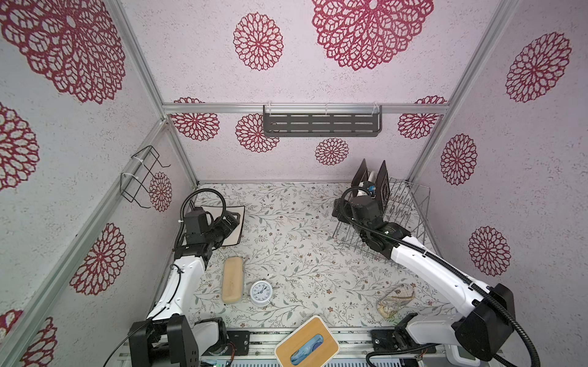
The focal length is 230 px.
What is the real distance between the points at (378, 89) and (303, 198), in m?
0.581
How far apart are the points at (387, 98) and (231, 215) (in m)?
0.782
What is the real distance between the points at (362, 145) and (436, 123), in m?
0.325
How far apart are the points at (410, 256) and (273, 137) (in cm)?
79.3
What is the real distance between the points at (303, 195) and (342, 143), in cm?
32.1
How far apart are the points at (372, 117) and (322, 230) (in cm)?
53.3
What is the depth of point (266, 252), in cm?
97.6
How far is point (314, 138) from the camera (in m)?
1.086
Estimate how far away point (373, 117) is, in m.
0.952
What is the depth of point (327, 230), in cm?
104.5
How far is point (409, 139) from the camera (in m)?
1.092
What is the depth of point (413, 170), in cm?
121.8
